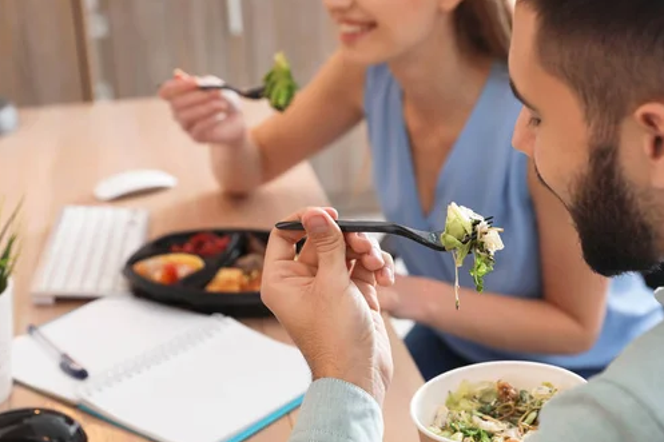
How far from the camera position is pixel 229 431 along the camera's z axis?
3.45 ft

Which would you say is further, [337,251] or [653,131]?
[337,251]

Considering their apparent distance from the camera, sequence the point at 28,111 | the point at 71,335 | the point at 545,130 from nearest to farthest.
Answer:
the point at 545,130 → the point at 71,335 → the point at 28,111

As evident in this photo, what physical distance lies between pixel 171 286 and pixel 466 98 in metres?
0.55

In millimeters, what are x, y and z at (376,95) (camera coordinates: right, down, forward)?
(76, -218, 1716)

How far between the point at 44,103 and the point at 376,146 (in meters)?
1.18

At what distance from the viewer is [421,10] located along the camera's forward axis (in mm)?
1485

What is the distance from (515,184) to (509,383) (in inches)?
20.0

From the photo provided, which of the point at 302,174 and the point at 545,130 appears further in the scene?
the point at 302,174

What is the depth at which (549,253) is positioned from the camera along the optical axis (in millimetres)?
1394

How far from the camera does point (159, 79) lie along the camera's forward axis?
10.7 ft

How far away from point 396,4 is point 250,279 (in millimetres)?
469

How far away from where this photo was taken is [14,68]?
2500 millimetres

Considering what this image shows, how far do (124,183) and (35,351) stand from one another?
575mm

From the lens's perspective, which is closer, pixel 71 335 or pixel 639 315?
pixel 71 335

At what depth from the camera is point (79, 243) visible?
1515mm

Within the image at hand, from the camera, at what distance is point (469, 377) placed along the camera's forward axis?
3.19 feet

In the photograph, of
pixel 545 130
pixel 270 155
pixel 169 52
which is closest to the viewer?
pixel 545 130

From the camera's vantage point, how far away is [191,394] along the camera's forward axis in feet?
3.68

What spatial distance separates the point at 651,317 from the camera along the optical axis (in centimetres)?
157

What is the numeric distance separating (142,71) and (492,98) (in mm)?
1961

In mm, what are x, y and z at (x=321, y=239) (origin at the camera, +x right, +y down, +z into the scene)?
(-10, 17, 922)

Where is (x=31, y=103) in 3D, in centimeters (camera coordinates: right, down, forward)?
(-77, -30, 254)
